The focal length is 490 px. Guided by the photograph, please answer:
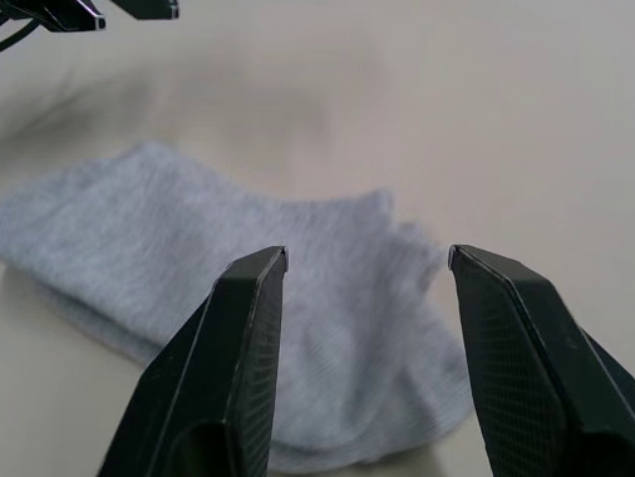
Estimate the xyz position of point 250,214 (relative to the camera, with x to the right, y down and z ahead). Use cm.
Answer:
(-2.7, -1.0, 20.4)

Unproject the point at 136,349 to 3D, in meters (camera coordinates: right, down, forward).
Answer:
(-0.060, 0.037, 0.169)

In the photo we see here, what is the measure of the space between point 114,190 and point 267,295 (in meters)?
0.143

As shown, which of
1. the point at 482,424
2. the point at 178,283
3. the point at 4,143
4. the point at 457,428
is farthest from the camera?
the point at 4,143

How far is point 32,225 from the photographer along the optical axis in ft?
0.638

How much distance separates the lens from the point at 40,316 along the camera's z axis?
19.4 cm

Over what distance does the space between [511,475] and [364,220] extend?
0.129m

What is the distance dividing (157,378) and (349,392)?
0.081 metres

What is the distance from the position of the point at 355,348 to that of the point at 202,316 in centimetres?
8.2

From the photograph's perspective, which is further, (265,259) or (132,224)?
(132,224)

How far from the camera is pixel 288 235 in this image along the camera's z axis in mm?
194

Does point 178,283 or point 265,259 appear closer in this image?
point 265,259

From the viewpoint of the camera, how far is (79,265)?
0.182 m

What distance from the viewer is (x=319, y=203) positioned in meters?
0.208

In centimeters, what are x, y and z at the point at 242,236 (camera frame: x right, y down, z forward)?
(-2.8, -0.1, 19.0)

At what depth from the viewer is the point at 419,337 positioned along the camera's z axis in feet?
0.473

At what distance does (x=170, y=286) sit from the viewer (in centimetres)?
17.3

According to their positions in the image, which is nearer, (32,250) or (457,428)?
(457,428)

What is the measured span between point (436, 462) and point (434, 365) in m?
0.025

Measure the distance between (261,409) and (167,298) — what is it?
0.343 feet

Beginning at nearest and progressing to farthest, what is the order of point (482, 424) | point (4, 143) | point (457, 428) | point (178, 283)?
point (482, 424) → point (457, 428) → point (178, 283) → point (4, 143)

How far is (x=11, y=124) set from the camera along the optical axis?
362 mm

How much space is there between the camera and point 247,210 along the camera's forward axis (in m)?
0.205
